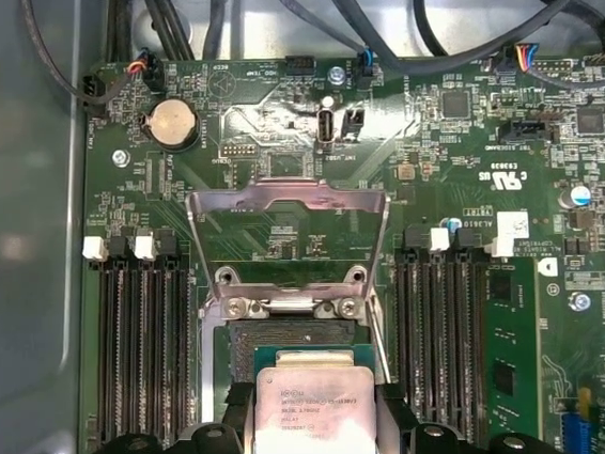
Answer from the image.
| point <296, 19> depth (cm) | 20.4 |
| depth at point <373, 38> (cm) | 15.7 |
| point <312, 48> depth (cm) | 20.2 |
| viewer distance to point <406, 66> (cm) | 17.4 |
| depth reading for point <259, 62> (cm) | 18.8 |
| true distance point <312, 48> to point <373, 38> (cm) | 5.2 |
